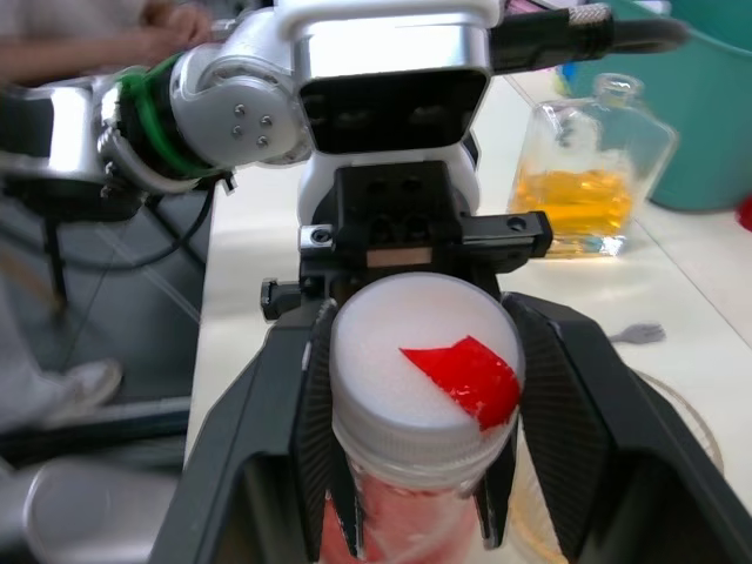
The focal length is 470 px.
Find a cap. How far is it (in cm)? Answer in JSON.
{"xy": [424, 364], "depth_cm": 8.1}
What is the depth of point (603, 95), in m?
0.331
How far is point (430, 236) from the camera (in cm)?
12.9
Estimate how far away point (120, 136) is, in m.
0.236
